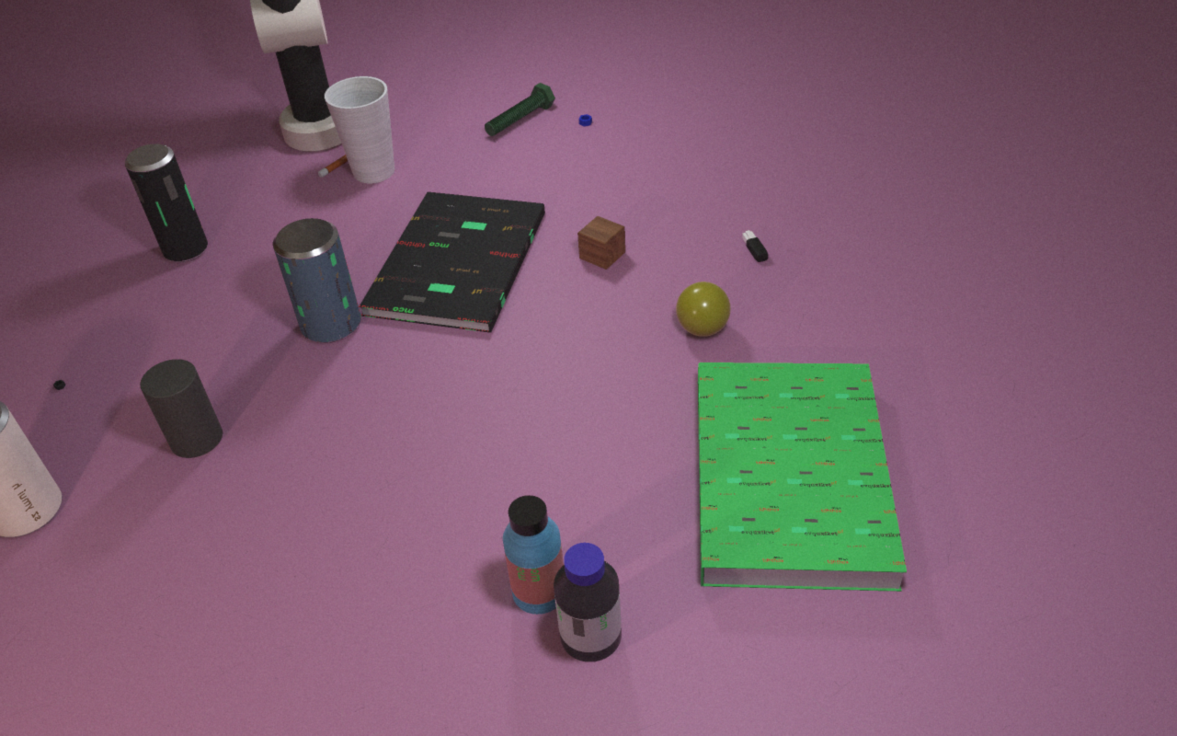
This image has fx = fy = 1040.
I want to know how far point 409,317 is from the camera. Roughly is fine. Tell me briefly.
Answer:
About 113 centimetres.
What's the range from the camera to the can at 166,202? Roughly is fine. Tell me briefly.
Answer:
117 centimetres or so.
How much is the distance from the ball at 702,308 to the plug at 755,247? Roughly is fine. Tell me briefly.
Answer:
Around 16 centimetres, point to point.
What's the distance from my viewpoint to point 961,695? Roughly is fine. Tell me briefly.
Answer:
79 centimetres, roughly.
